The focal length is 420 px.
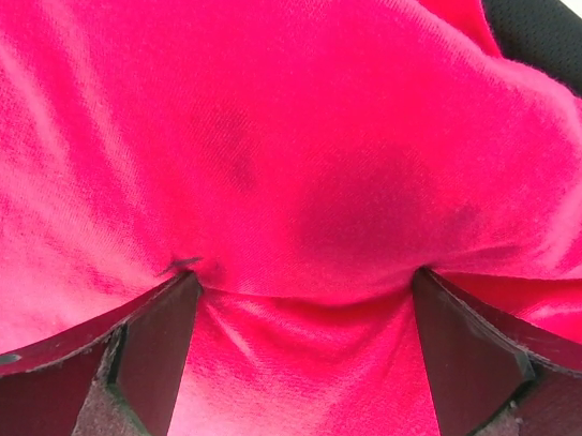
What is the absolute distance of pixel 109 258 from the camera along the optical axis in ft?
0.461

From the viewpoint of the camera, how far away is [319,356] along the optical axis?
147mm

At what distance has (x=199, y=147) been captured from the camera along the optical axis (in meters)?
0.124

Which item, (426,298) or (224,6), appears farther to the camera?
(426,298)

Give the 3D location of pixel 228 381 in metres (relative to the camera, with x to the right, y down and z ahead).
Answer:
(-0.023, 0.060, 0.152)

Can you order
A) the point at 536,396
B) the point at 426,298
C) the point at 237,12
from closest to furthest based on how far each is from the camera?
the point at 536,396, the point at 237,12, the point at 426,298

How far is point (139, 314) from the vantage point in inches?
3.99

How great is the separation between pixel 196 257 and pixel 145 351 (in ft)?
0.138

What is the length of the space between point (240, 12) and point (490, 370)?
0.337ft

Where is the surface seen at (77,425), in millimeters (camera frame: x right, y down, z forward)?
(-37, 36, 73)

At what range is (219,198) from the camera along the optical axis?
5.09 inches

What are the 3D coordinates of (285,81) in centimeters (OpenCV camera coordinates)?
(-0.1, -3.6, 11.3)

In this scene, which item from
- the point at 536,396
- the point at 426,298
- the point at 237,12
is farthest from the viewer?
the point at 426,298

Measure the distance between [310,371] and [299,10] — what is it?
0.115 m

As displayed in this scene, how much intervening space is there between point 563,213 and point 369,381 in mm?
85

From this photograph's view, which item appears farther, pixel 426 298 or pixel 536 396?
pixel 426 298

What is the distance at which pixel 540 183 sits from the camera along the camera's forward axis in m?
0.113

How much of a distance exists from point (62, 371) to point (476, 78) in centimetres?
11.2

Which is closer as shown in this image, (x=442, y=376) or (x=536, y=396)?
(x=536, y=396)

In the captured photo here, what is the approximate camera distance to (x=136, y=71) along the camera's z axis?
118 mm

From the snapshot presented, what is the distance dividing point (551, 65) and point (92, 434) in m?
0.135

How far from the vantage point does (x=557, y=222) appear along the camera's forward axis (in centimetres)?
11.7

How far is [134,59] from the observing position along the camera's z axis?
11.7cm
